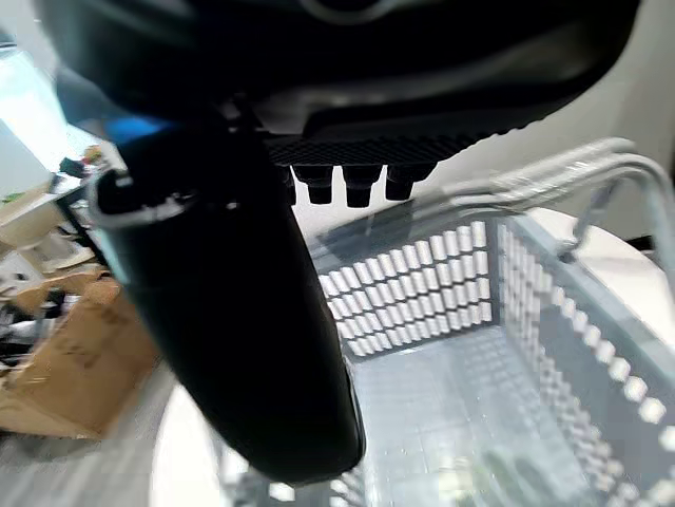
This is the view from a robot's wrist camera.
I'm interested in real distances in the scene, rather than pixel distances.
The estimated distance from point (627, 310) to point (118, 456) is 145.2 centimeters.
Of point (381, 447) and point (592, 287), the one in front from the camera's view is point (592, 287).
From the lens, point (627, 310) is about 18.6 centimeters away.
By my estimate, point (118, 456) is 109.9 centimeters from the camera.
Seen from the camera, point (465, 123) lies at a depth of 6.0 centimeters.
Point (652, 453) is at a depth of 18.0 centimeters.
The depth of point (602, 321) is 19.7 centimeters.
